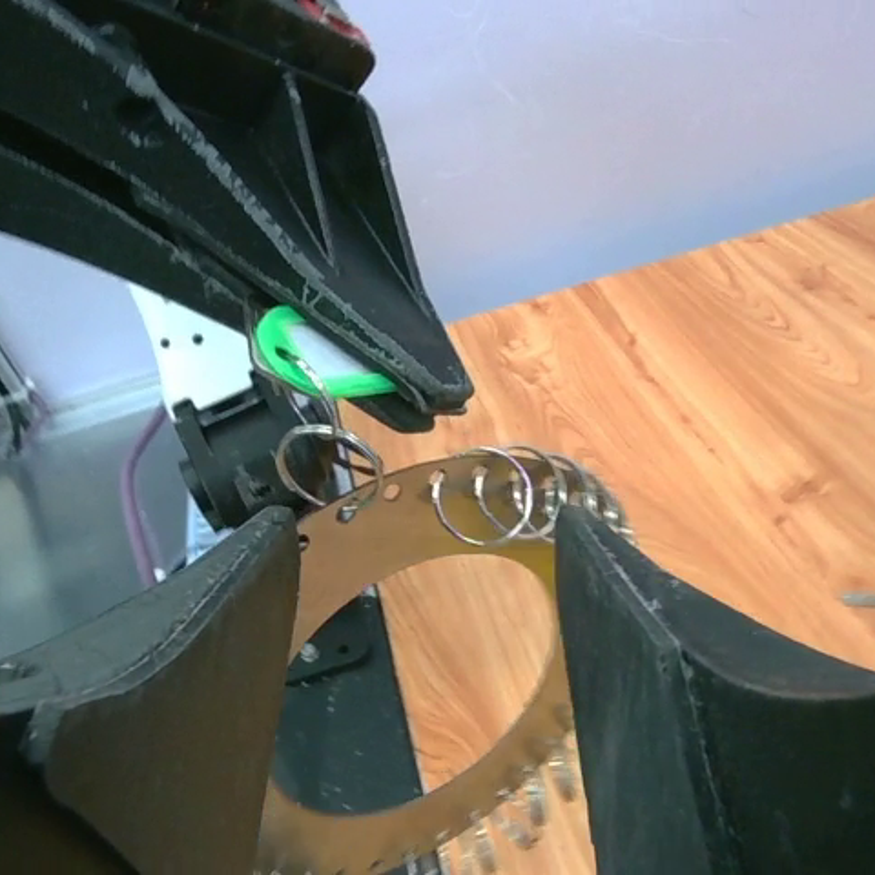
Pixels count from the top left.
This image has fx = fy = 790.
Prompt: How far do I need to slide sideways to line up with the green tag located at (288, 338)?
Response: It comes to 21 mm to the left.

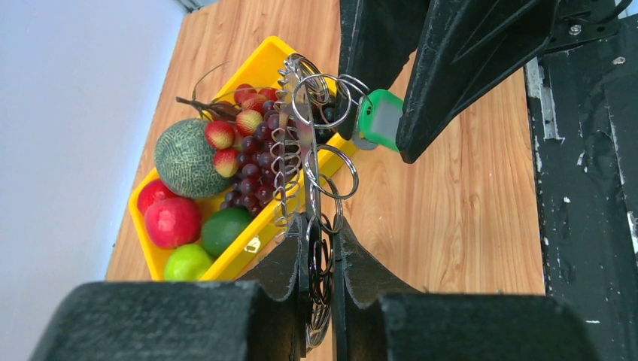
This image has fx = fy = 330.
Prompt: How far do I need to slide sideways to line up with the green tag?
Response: It comes to 24 mm to the right.

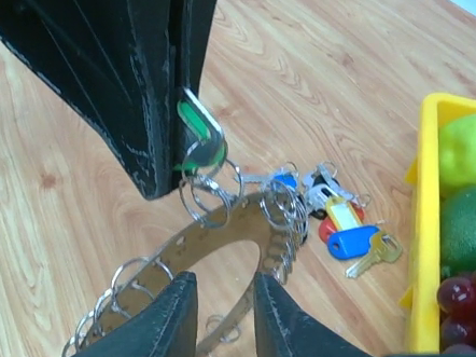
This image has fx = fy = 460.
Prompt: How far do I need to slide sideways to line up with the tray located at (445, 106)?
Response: It comes to 181 mm to the right.

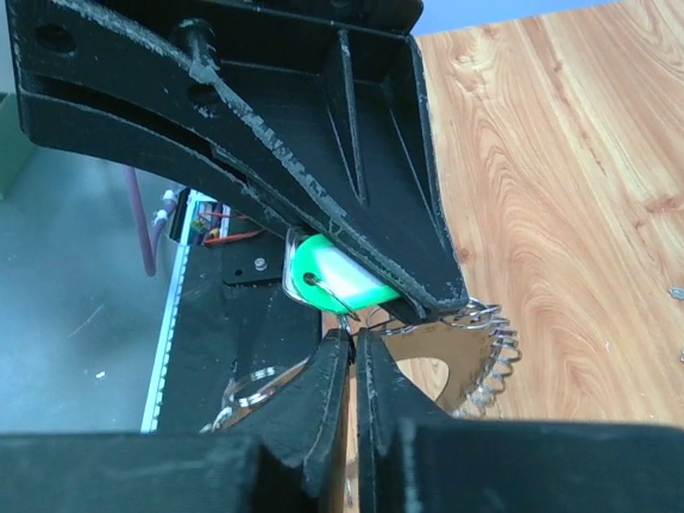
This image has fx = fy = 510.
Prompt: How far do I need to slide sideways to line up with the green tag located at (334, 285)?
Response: It comes to 1 mm to the right.

